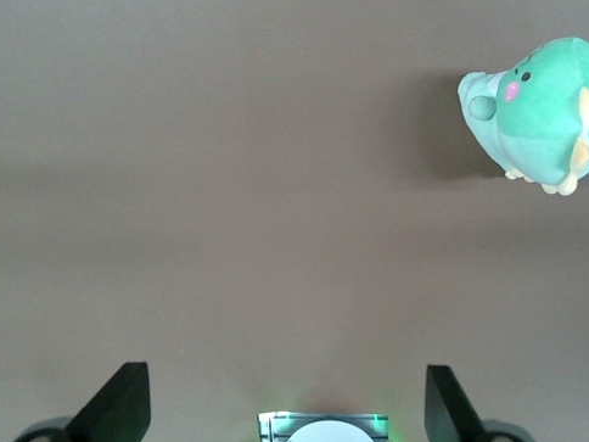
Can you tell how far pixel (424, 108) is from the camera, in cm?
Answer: Pixel (424, 108) is at a depth of 54.4 cm.
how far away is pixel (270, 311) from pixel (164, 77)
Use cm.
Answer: The actual distance between pixel (164, 77) and pixel (270, 311) is close to 33.6 cm.
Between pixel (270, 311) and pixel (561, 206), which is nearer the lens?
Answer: Between pixel (561, 206) and pixel (270, 311), the one that comes first in depth is pixel (561, 206).
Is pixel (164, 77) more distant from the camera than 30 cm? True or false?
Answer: True.
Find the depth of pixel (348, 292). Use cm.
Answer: Pixel (348, 292) sits 64.2 cm from the camera.
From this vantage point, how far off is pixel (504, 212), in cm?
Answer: The camera depth at pixel (504, 212) is 58.0 cm.
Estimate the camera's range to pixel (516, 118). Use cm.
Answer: The z-distance from the camera to pixel (516, 118) is 38.8 cm.
